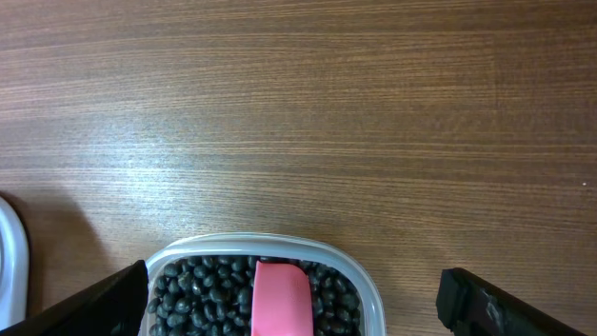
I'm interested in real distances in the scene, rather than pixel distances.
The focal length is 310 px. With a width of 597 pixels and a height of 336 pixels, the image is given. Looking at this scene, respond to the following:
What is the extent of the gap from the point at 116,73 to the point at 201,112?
107 millimetres

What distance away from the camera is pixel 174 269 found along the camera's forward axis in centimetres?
20.3

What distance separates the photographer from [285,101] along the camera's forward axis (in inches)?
10.58

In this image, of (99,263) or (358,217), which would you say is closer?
(358,217)

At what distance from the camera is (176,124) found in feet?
0.95

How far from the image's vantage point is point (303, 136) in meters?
0.26

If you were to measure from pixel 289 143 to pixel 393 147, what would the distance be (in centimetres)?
8.5

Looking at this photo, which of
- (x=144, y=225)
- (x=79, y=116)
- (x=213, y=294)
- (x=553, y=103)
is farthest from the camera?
(x=79, y=116)

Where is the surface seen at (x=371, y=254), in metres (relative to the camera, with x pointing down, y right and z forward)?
(0.068, 0.057, 0.241)

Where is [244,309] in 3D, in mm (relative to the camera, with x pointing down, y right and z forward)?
(91, -35, 197)

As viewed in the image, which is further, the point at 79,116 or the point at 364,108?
the point at 79,116

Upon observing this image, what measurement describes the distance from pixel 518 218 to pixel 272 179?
0.19 m

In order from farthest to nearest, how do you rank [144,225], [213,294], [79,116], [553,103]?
[79,116] > [144,225] > [553,103] > [213,294]

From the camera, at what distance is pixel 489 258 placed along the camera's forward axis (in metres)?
0.22

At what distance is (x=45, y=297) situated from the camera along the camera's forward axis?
30.1 cm

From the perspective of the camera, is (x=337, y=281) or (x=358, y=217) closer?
(x=337, y=281)

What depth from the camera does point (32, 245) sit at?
31.0 cm

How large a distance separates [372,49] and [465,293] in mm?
219

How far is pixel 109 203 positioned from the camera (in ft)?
0.97

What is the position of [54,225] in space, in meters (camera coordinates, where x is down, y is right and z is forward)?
(0.058, -0.246, 0.307)

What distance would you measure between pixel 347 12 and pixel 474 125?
140mm

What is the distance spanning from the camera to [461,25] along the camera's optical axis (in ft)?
0.80

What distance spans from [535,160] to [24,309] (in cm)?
46.8
